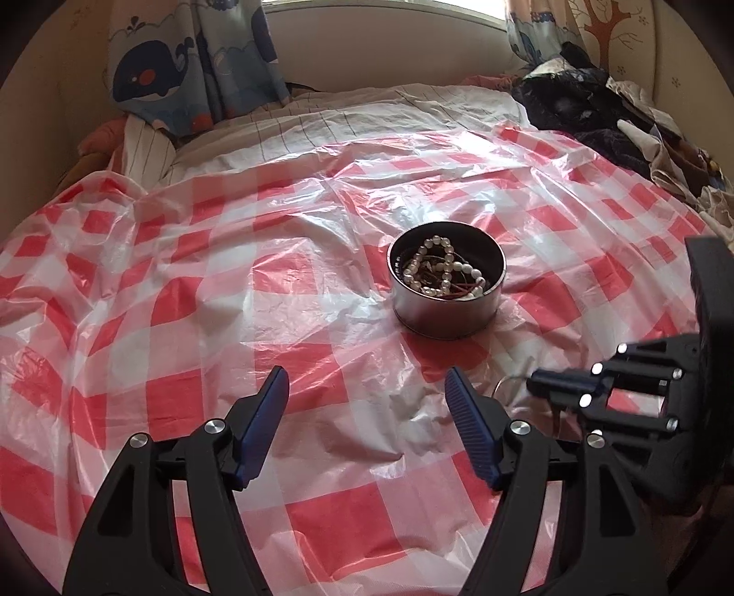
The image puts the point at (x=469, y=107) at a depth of 67.2 centimeters.
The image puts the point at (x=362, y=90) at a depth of 75.5 centimeters.
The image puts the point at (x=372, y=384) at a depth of 17.5 centimeters.
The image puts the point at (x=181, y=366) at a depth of 18.2 centimeters.
